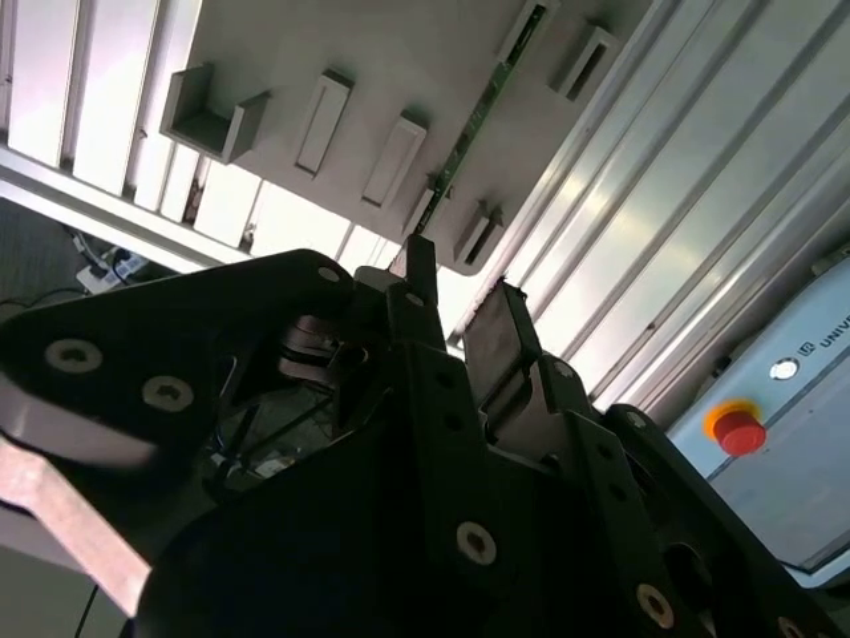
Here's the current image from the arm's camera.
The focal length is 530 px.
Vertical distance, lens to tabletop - 0.321 m
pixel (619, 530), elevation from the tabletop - 0.270 m
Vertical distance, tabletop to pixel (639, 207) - 0.000 m
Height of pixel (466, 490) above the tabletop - 0.271 m
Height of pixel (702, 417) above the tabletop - 0.041 m
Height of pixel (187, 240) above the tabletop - 0.000 m
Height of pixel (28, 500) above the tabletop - 0.278 m
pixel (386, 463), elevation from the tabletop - 0.264 m
